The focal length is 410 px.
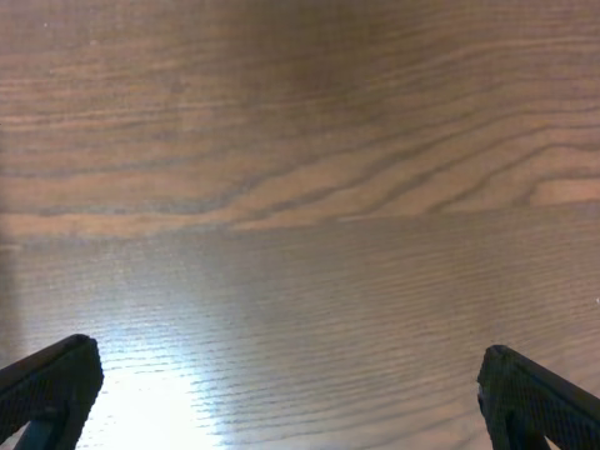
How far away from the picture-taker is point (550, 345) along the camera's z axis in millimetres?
310

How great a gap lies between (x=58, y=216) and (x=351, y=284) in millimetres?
207

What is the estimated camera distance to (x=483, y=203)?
0.303m

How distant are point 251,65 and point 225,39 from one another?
0.025m

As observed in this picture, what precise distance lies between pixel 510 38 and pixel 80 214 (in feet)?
1.094

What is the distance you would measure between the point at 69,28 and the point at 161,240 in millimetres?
156

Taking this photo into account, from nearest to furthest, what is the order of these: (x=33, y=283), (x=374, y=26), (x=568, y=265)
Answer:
1. (x=33, y=283)
2. (x=374, y=26)
3. (x=568, y=265)

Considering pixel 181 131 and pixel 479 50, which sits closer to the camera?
pixel 181 131

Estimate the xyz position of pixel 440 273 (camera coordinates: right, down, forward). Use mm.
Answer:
(102, 35, 299)

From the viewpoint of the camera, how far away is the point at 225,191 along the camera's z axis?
0.918 feet

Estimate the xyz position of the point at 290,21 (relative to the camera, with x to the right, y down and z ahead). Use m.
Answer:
(-0.007, -0.143, 0.283)

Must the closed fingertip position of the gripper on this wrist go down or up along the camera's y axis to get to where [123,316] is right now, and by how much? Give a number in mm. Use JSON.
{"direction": "down", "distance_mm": 28}

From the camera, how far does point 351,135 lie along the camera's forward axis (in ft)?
0.951

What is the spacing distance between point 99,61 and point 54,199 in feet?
0.321

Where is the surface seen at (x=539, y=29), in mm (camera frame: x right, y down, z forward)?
(179, -146, 306)

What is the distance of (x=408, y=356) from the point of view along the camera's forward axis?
29.7 cm

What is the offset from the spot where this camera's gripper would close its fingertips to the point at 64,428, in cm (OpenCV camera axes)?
(-4.6, 0.8, -1.3)

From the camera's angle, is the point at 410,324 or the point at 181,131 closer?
the point at 181,131

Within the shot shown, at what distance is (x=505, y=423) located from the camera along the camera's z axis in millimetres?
87

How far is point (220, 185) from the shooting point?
279 mm

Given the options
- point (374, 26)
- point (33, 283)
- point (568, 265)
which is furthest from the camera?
point (568, 265)

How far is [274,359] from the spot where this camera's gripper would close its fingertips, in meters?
0.200

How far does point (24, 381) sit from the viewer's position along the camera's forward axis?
72 mm

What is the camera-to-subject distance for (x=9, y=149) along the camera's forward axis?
0.859 ft

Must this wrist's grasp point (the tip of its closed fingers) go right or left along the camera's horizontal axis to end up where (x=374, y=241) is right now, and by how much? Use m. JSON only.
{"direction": "right", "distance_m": 0.056}

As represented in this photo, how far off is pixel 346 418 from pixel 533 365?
0.238 metres

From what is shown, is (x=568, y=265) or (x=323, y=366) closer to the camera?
(x=323, y=366)
